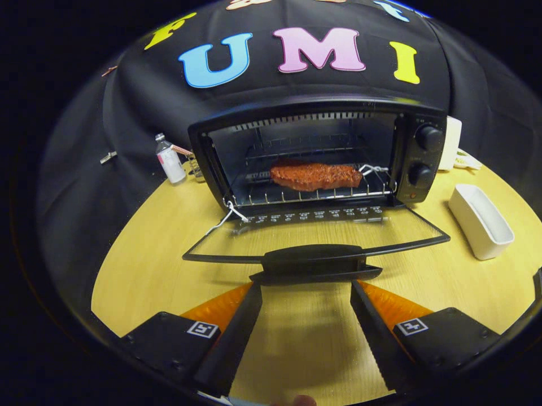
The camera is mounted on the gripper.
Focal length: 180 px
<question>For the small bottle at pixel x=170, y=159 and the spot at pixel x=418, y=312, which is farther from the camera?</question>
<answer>The small bottle at pixel x=170, y=159 is deeper.</answer>
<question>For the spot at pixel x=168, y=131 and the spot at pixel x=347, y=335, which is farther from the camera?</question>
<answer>The spot at pixel x=168, y=131 is deeper.</answer>
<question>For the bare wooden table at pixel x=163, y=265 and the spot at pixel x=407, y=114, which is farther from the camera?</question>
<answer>The bare wooden table at pixel x=163, y=265 is deeper.</answer>
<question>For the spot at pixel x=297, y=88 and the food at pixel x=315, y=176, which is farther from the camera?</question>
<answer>The spot at pixel x=297, y=88 is deeper.</answer>
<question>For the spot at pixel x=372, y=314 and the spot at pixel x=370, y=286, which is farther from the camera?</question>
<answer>The spot at pixel x=370, y=286 is deeper.</answer>
